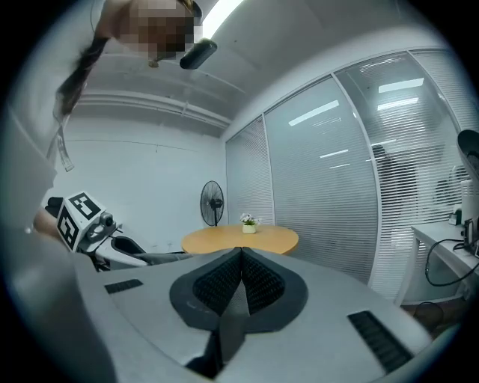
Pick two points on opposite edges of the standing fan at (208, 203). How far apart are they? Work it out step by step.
True size ≈ 40.6 cm
Edges: (200, 203), (223, 203)
Size in pixels = 223 − 200 = 23 px
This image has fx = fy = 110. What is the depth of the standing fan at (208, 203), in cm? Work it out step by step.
Distance from the camera = focal length × true size ÷ size in pixels = 110 × 40.6 ÷ 23 = 194.2 cm
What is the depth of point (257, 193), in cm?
160.9
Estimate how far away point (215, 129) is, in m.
2.475
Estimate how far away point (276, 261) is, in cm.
7.7
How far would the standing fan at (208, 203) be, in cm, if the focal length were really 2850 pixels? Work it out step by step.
Distance from the camera = focal length × true size ÷ size in pixels = 2850 × 40.6 ÷ 23 = 5030.9 cm
